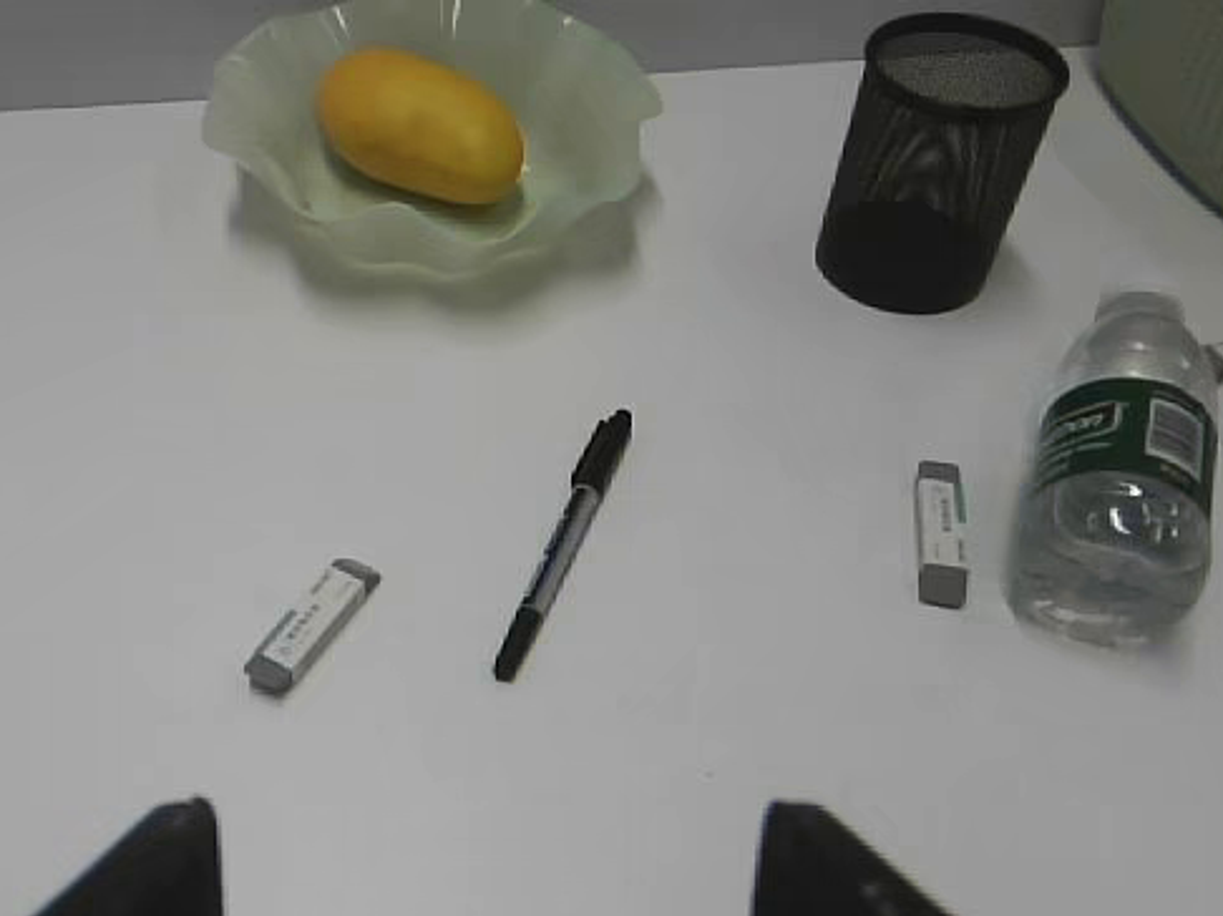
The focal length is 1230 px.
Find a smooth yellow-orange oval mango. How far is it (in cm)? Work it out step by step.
Position in the image: (413, 124)
Edges: (321, 92), (522, 159)
Apparent span = √((522 − 321)² + (159 − 92)²) = 212 px
Physical span ≈ 10.3 cm
Distance = focal length × physical span / apparent span = 1230 × 10.3 / 212 = 59.8 cm
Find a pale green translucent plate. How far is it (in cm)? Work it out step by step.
Position in the image: (582, 99)
Edges: (205, 138), (637, 138)
Apparent span = 637 − 205 = 432 px
Physical span ≈ 19.7 cm
Distance = focal length × physical span / apparent span = 1230 × 19.7 / 432 = 56.1 cm
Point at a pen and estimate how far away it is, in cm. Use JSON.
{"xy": [602, 451], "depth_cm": 48.4}
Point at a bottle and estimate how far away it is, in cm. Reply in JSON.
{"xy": [1113, 529], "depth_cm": 40.7}
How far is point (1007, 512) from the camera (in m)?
0.477
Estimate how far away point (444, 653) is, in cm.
43.0
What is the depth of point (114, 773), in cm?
39.7
